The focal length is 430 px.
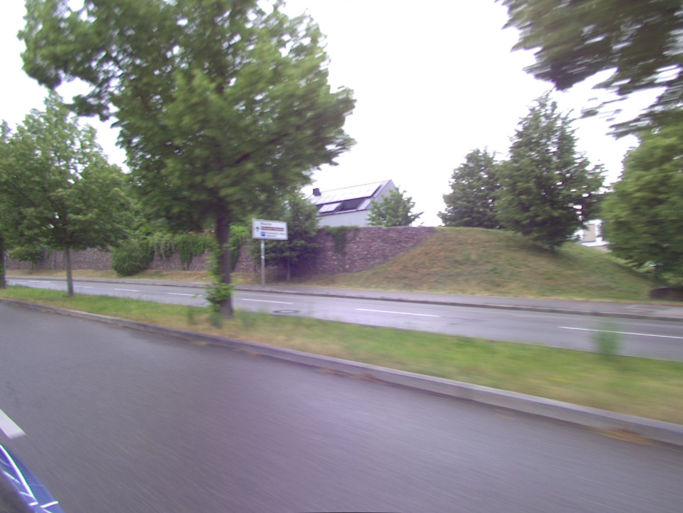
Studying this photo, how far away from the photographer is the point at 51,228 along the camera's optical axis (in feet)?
52.2

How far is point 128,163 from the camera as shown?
8.88 m

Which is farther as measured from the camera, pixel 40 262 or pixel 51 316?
pixel 40 262

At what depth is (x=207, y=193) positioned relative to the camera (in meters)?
8.39

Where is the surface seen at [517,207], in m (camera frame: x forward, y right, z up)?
(23.65, 9.88, 2.64)

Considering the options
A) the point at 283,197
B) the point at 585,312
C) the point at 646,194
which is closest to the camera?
the point at 283,197

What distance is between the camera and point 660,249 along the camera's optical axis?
1519cm

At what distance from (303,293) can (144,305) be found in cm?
756

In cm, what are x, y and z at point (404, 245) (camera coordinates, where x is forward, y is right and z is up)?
(2532, 377, 63)

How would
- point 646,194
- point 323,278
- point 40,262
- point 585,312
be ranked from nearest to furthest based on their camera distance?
point 585,312
point 646,194
point 323,278
point 40,262

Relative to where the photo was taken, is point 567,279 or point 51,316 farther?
point 567,279

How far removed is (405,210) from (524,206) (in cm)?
915

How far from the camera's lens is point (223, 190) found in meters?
7.79

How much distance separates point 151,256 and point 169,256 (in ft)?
9.05

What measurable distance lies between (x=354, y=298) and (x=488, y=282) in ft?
22.3

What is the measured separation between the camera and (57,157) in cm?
1603

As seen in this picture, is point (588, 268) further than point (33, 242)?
Yes

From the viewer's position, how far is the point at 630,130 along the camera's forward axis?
15.8 ft

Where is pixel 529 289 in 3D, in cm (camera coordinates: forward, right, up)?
(1928, 860, -146)

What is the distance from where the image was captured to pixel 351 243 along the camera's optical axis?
2640 cm

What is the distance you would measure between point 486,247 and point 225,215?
56.0 ft

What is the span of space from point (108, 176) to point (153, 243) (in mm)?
25334

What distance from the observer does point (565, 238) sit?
2335cm
